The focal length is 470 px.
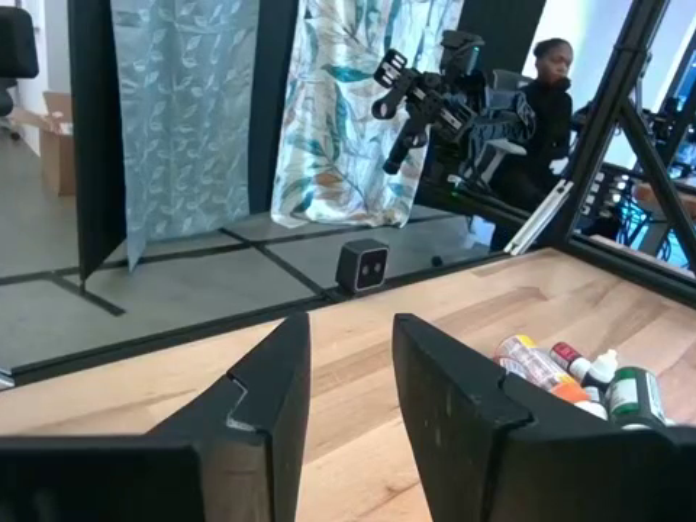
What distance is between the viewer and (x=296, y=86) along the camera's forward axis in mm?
2149

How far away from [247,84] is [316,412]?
5.957ft

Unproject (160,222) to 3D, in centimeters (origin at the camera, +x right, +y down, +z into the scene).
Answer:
(-74.5, -15.2, 182.9)

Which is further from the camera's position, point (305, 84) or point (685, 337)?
point (305, 84)

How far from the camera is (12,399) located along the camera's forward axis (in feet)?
0.931

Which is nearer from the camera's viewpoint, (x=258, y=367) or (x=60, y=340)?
(x=258, y=367)

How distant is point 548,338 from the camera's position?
1.618 ft

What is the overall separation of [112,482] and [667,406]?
1.616 feet

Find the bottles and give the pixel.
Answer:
[580, 380]

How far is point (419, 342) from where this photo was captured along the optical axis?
92 mm

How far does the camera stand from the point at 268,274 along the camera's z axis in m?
2.081

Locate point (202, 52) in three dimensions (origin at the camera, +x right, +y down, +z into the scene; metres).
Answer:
(-0.526, -0.749, 1.665)

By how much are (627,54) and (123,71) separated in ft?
4.459

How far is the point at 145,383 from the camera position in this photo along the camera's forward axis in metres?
0.322

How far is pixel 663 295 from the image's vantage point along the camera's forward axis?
26.57 inches

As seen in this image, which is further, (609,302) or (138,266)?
(138,266)

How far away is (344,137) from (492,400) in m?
2.395

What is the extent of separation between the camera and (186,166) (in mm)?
1827
